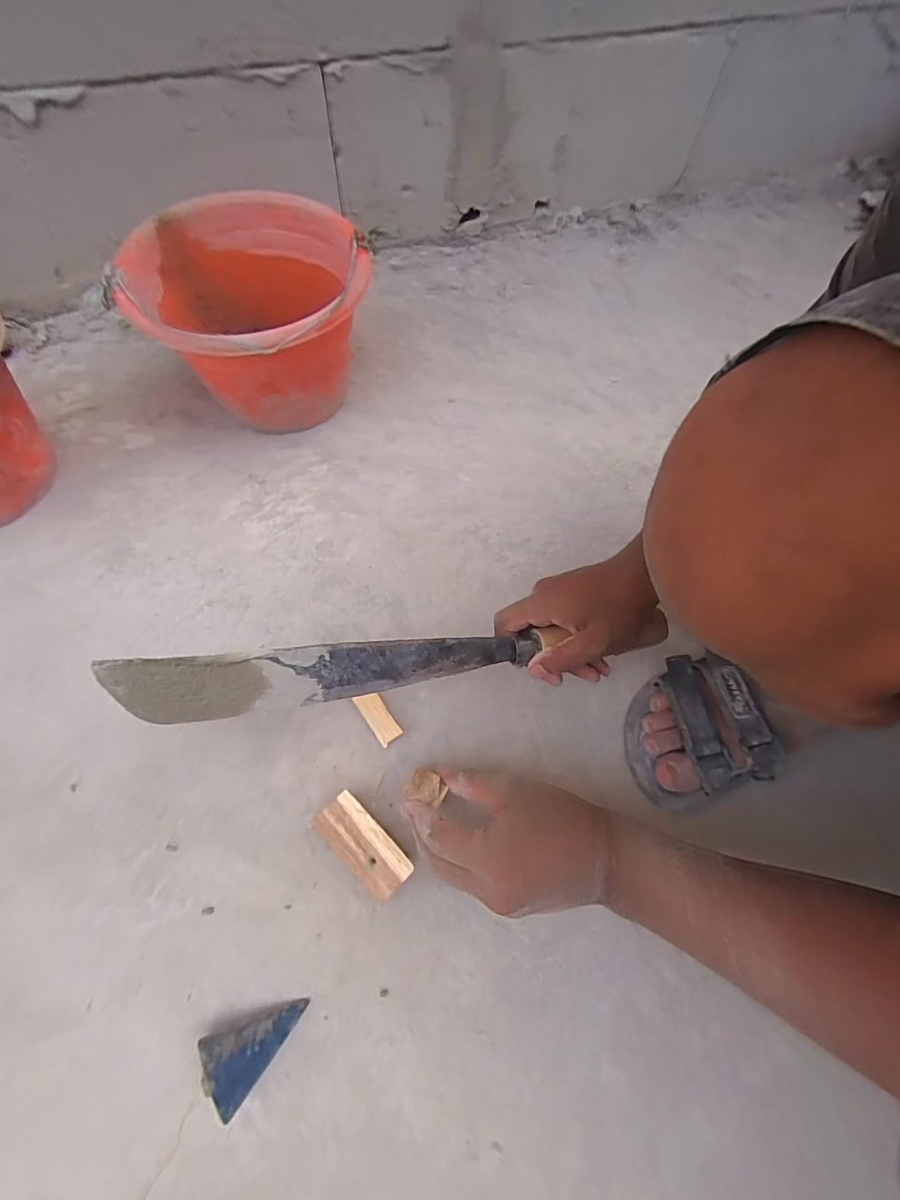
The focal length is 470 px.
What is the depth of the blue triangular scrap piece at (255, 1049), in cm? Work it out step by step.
Opposite edges: (305, 997), (220, 1121)
Actual size ~ 10.2 cm
Apparent size = sqrt((305 - 220)**2 + (1121 - 997)**2) = 150 px
Distance from the camera = focal length * actual size / apparent size = 470 * 10.2 / 150 = 32.0 cm
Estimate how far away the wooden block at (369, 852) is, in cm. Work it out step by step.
Opposite edges: (327, 804), (399, 888)
Actual size ~ 8.9 cm
Apparent size = sqrt((399 - 327)**2 + (888 - 804)**2) = 111 px
Distance from the camera = focal length * actual size / apparent size = 470 * 8.9 / 111 = 37.7 cm
